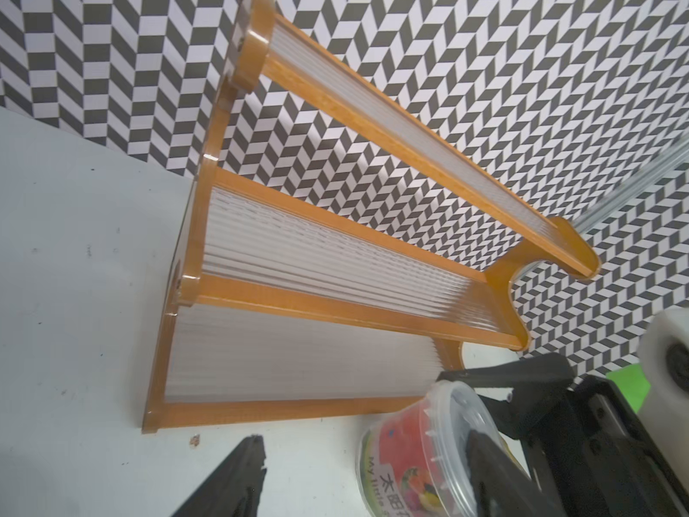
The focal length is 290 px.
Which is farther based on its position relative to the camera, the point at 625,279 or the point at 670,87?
the point at 625,279

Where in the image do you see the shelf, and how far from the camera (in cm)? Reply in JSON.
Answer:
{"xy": [316, 311], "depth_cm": 26.0}

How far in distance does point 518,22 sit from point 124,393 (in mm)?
664

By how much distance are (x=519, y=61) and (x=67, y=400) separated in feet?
2.310

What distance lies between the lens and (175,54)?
1.305ft

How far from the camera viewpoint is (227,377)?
335 millimetres

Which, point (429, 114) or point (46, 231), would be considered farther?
point (429, 114)

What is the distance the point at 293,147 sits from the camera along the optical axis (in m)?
0.511

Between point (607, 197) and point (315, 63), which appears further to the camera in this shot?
point (607, 197)

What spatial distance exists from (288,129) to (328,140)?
0.070 meters

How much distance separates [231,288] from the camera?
8.86 inches

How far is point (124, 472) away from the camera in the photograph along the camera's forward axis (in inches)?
9.62

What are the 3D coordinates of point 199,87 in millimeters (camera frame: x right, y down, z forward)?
(-204, -225, 427)

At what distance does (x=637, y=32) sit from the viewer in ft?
1.560

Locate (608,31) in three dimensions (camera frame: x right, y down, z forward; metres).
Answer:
(0.412, -0.333, 0.466)

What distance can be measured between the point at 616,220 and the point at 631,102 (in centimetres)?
28.6

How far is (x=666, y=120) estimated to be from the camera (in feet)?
2.007

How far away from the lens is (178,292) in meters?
0.206
